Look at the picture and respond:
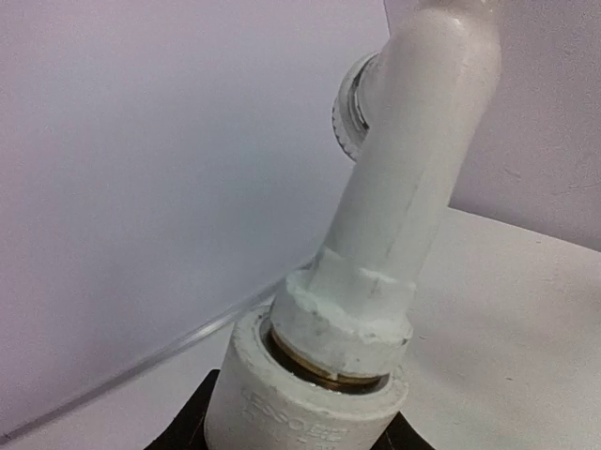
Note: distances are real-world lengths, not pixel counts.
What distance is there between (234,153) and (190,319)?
307mm

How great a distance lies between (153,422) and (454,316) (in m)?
0.471

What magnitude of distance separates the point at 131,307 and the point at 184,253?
129mm

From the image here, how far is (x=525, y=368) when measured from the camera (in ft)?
1.037

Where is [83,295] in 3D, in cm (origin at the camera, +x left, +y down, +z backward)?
(32.5, 11.9, -41.4)

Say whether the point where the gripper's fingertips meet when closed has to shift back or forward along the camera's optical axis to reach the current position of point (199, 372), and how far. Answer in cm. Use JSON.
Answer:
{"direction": "forward", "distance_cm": 33.9}

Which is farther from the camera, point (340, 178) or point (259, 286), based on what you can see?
point (340, 178)

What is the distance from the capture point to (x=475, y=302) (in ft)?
1.469

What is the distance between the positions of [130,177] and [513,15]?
0.762 m

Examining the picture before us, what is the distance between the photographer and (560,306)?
14.96 inches

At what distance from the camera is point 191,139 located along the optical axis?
47.2cm

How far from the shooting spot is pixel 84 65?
1.113 feet

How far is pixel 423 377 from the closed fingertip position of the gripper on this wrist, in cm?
35.2

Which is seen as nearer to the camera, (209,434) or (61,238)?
(209,434)

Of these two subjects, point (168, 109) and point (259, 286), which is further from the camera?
point (259, 286)

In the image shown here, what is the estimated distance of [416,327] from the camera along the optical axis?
1.435ft

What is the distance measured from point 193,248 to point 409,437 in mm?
497

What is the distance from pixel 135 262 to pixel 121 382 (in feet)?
0.680

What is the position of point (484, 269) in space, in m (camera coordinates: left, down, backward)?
(-0.350, 0.092, -0.508)

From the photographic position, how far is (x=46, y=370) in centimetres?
38.5

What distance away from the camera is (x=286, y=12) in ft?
1.666

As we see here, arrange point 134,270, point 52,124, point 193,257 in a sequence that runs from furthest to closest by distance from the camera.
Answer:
point 193,257
point 134,270
point 52,124

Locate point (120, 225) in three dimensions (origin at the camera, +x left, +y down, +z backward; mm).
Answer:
(258, 9, -434)

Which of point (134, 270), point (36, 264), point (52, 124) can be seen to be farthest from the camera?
point (134, 270)

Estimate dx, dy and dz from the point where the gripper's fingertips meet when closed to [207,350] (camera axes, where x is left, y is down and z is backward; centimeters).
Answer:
(13.8, 15.9, -38.0)

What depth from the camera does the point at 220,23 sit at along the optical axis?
0.442m

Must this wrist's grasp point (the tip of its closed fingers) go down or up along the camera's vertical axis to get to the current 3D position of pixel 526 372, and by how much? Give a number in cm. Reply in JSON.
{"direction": "down", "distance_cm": 15.1}
